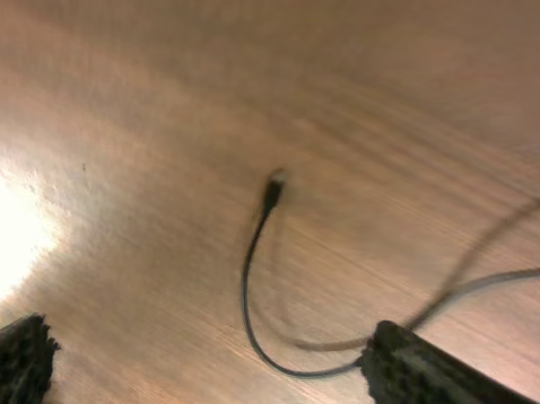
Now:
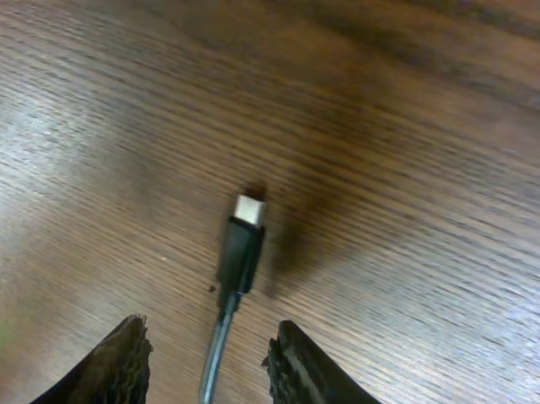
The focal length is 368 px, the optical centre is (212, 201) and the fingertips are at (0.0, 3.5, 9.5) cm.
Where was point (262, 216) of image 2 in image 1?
[285, 178]
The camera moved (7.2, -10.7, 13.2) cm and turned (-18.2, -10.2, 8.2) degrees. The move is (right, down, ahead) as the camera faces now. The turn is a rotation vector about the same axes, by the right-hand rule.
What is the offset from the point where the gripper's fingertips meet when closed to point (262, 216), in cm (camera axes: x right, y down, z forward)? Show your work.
In image 1: (285, 178)
Lens distortion: small
With the camera's turn undone = (285, 178) rotated by (18.2, 10.2, -8.2) degrees = (352, 32)
Shift in y = 32 - 216 = -184 px
Pixels from centre = 32 - 201 = -169 px
Depth = (focal length × move down - pixels from centre × move ahead) / shift = (368 × (-10.7) - (-169) × 13.2) / (-184) = (-3937.6 - (-2230.8)) / (-184) = -1706.8 / (-184) = 9.3 cm
Right of the camera = (x - centre x) × depth / focal length = (262 - 212) × 9.3 / 368 = 1.3 cm
Down from the camera = (y - centre y) × depth / focal length = (216 - 201) × 9.3 / 368 = 0.4 cm
Offset = (right, down, depth) - fingertips = (1.3, 0.4, 9.3) - (0.0, 3.5, 9.5) = (1.3, -3.1, -0.2) cm
Between the fingers? no
